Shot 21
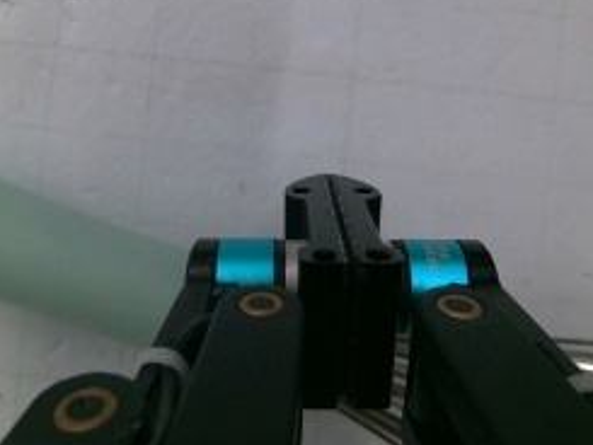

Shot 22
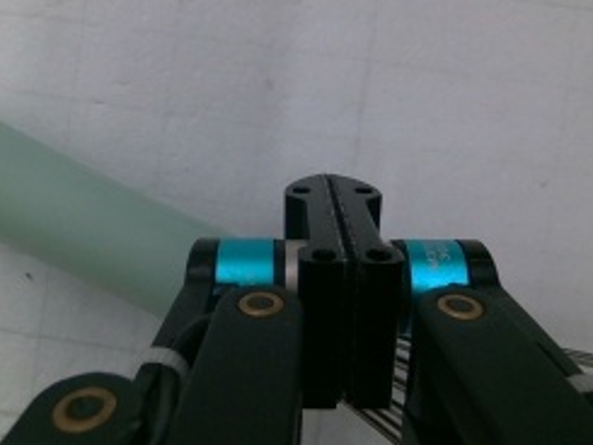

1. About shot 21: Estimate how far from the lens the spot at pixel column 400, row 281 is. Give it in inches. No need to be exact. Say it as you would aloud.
three inches
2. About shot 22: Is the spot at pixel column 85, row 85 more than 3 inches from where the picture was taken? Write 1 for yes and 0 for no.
1
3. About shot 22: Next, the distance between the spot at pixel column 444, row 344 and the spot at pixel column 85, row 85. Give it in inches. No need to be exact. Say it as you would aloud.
four inches
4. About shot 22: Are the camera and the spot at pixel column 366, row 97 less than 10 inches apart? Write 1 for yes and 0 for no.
1
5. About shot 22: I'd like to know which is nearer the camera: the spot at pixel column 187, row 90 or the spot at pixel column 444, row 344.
the spot at pixel column 444, row 344
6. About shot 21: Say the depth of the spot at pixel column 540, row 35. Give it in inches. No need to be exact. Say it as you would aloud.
five inches
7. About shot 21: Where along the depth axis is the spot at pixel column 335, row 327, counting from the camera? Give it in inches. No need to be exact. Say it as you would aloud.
three inches
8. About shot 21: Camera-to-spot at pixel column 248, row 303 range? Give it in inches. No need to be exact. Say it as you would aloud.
three inches
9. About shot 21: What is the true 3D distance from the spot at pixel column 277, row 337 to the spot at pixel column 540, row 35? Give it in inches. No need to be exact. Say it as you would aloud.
four inches
